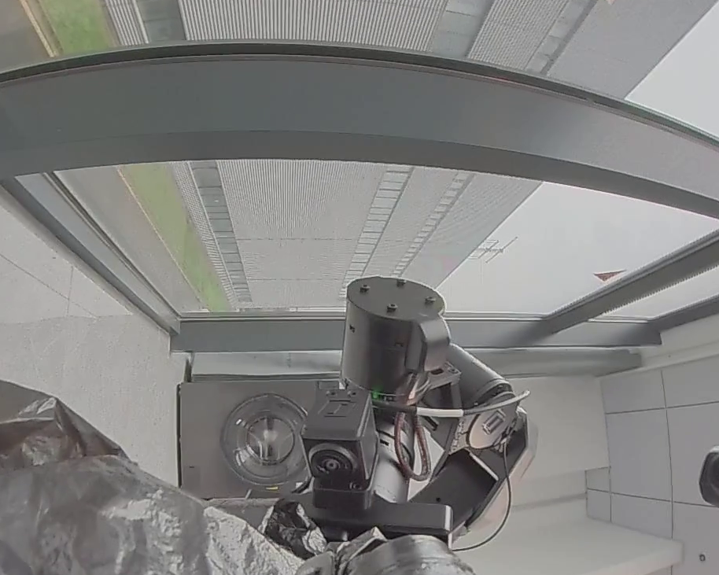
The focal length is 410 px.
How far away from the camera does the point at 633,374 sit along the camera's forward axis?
248.3cm

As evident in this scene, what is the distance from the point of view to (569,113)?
2.119 ft

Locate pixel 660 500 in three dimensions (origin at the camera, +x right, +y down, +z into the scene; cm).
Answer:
(196.4, 128.2, 204.9)

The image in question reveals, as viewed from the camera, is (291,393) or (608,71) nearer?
(608,71)

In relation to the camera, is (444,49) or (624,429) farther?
(624,429)

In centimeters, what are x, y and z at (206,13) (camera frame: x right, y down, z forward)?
(-20.8, -39.6, 51.0)

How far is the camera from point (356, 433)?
6.65 inches

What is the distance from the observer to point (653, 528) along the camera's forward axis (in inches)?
80.33

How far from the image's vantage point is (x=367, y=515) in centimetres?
17.8

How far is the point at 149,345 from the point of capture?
4.992ft

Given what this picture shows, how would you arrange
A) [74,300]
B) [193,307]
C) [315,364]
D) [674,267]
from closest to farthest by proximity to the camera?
[74,300], [674,267], [193,307], [315,364]

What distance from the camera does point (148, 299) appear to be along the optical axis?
1.41 metres

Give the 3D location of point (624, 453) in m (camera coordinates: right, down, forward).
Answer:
(1.896, 1.105, 2.449)

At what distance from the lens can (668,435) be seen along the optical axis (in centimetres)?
211.5

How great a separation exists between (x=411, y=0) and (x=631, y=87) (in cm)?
45.7

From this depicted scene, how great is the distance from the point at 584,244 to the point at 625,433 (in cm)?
195.3

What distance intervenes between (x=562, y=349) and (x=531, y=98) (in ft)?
6.94

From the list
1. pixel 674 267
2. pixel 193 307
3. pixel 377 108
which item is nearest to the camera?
pixel 377 108

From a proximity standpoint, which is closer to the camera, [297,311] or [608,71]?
[608,71]

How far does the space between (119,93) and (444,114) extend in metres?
0.47

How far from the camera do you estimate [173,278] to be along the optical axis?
4.620 feet

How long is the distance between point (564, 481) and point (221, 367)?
8.538ft

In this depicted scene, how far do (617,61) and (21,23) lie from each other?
938 mm
